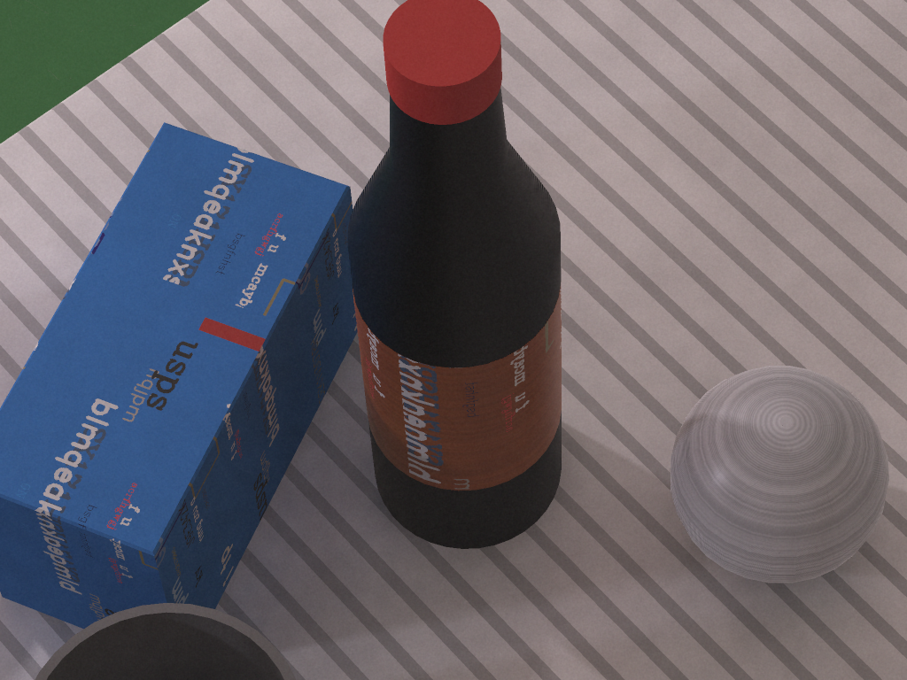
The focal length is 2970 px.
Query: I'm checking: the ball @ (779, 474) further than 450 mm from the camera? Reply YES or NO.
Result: YES
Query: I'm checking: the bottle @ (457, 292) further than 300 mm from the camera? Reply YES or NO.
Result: YES
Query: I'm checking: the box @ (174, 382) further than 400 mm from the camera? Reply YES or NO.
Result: YES
